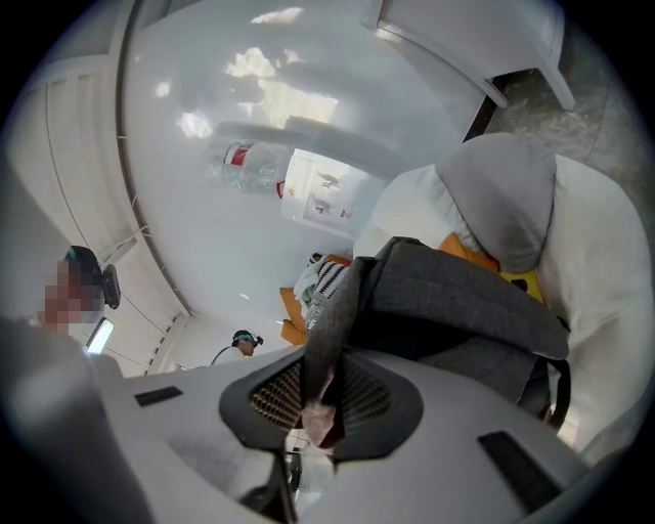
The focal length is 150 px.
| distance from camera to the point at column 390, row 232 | 457 mm |
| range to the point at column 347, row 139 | 642 mm |
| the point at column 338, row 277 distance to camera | 930 mm |
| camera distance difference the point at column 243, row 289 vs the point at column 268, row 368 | 1550 mm |
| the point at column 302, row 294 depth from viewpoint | 992 mm |
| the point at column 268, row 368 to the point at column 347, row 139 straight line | 913 mm |
